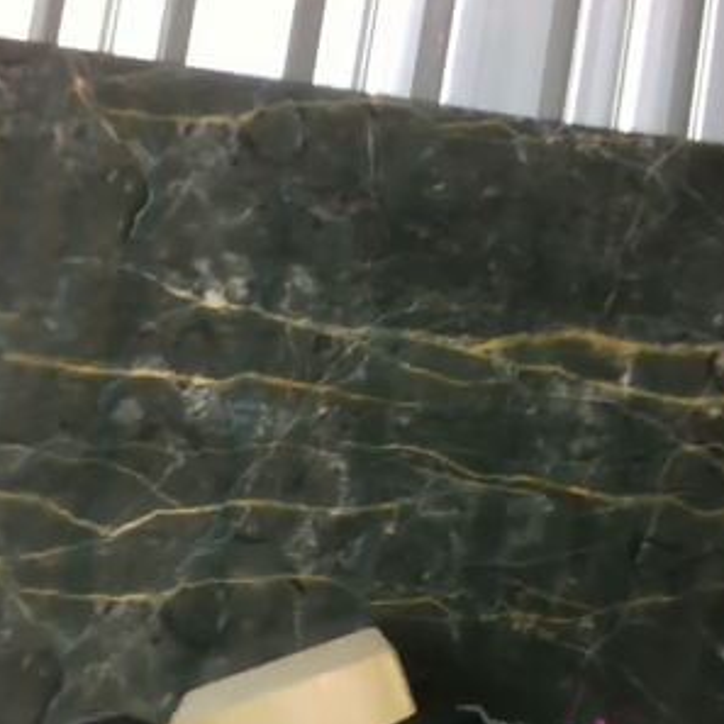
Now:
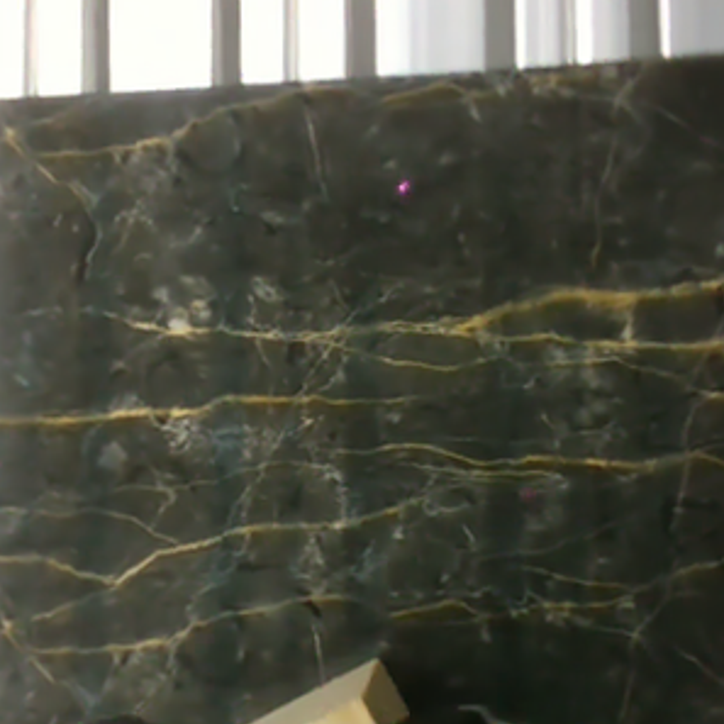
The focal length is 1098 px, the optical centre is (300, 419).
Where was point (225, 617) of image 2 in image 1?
[212, 583]
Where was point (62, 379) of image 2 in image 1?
[90, 329]
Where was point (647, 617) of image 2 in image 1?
[602, 638]
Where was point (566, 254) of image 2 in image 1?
[583, 298]
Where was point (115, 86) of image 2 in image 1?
[190, 60]
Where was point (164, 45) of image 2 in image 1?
[244, 31]
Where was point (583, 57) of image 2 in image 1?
[625, 125]
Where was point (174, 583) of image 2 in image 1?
[168, 543]
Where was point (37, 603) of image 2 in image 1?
[29, 543]
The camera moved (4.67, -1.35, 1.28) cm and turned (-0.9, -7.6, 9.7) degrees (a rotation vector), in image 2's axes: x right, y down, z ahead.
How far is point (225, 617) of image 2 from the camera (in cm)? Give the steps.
Same point in image 1: (212, 583)
Lens distortion: small
Corrected for the turn = (212, 583) rotated by (0.9, 7.6, -9.7) degrees = (385, 566)
Shift in x = 385 − 225 = 160 px
Pixels from centre = 385 − 300 = 85 px
Depth = (focal length × move right − pixels from centre × move ahead) / shift = (1098 × 4.67 − 85 × 1.28) / 160 = (5127.66 − 108.8) / 160 = 5018.86 / 160 = 31.4 cm
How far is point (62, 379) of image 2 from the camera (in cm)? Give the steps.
Same point in image 1: (90, 329)
Lens distortion: small
Corrected for the turn = (90, 329) rotated by (0.9, 7.6, -9.7) degrees = (224, 337)
Shift in x = 224 − 62 = 162 px
Pixels from centre = 224 − 300 = -76 px
Depth = (focal length × move right − pixels from centre × move ahead) / shift = (1098 × 4.67 − (-76) × 1.28) / 162 = (5127.66 − (-97.28)) / 162 = 5224.94 / 162 = 32.3 cm
